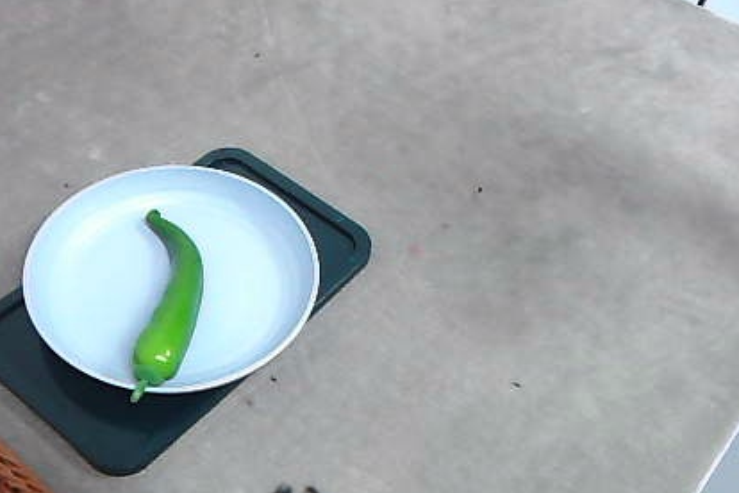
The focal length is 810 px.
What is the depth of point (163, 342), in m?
0.53
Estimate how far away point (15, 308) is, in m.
0.57
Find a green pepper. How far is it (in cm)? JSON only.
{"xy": [161, 349], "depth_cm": 52.1}
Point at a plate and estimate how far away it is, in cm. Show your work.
Location: (97, 268)
Edges: (24, 279), (318, 279)
Size in pixels = 318 - 24 = 294 px
True size ≈ 20.6 cm
Distance = focal length · true size / size in pixels = 810 · 20.6 / 294 = 56.8 cm
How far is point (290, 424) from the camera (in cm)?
52.7
